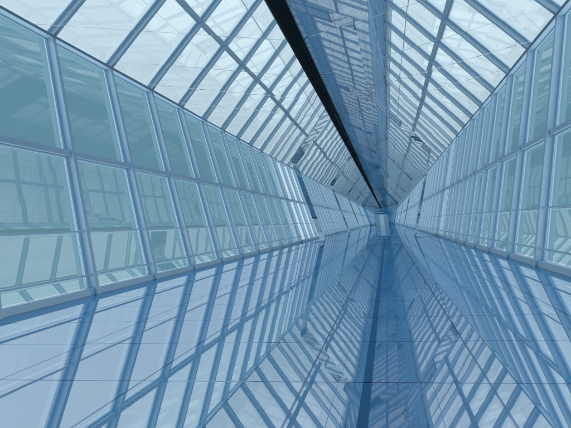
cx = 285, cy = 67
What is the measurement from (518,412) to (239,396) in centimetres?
138

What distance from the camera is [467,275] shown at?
7287mm

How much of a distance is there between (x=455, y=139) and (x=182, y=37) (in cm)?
1846

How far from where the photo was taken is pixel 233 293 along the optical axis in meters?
6.59

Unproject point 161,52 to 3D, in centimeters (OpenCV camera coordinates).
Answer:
(-234, -28, 889)

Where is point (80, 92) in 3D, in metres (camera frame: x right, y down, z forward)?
(-19.15, 2.36, 43.99)

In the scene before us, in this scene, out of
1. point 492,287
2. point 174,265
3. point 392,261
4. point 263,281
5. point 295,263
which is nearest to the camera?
point 492,287

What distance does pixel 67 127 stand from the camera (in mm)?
8261

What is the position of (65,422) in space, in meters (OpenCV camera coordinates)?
(-1.07, 1.74, 2.30)

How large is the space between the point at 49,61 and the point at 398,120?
10378 mm

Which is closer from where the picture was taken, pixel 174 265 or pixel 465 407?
pixel 465 407

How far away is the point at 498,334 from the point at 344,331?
1190 millimetres

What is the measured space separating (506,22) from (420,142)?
1340 centimetres

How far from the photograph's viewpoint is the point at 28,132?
145 feet

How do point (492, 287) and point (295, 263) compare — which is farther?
point (295, 263)

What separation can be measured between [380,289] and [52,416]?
4690 millimetres

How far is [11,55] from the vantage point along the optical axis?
48231 millimetres

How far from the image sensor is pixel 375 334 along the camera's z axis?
376cm

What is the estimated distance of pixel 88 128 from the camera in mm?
41418

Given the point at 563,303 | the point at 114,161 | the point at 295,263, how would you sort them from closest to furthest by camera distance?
1. the point at 563,303
2. the point at 114,161
3. the point at 295,263

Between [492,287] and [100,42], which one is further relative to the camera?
[100,42]

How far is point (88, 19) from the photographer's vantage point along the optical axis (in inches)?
301

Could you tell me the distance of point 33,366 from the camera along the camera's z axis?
334cm
